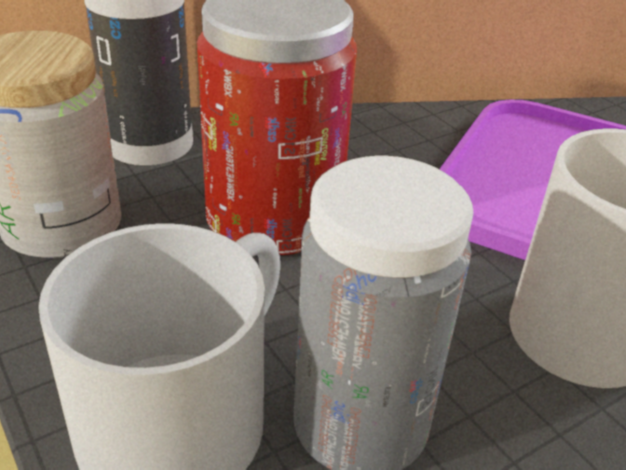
Q1. Tell me the distance from the viewpoint to the mug @ (161, 323). Report lengths in m. Return JSON.
A1. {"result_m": 0.352}

Q2. How far from pixel (142, 455) is the mug @ (161, 323)? Report lengths in m. Return JSON.
A2. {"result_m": 0.083}

Q3. At what distance from the camera does the jar @ (377, 310) appear? Report lengths in m. Return JSON.
A3. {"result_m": 0.253}

Q4. Estimate the real-world distance between pixel (218, 117) and the jar @ (377, 310). Report lengths in m. Return JSON.
A4. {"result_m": 0.175}

Q5. How much distance separates the camera from pixel (313, 459)? Report lengths in m. Return JSON.
A5. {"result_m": 0.327}

